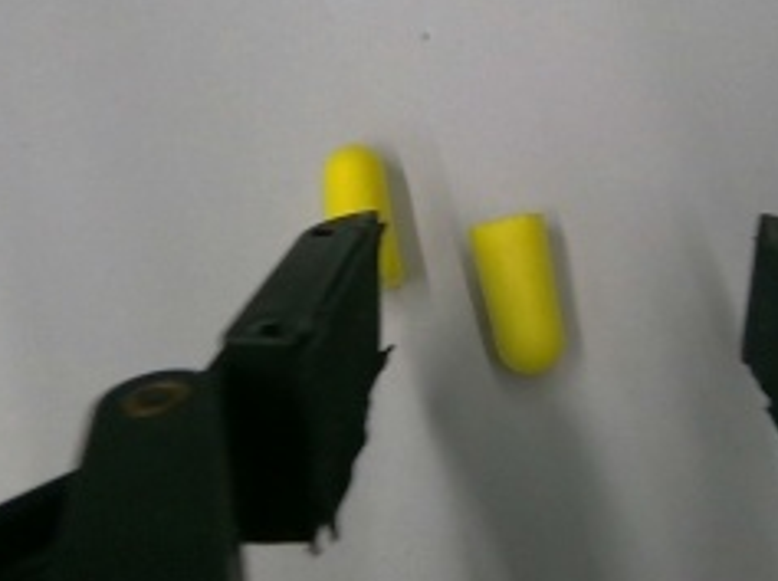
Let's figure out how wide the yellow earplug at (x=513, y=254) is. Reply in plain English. Around 0.011 metres across.
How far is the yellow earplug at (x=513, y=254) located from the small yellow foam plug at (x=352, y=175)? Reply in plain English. Straight line: 0.030 metres.
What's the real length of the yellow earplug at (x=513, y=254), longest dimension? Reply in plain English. My estimate is 0.024 metres.
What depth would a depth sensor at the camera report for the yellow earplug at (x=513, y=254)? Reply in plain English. Approximately 0.112 metres.
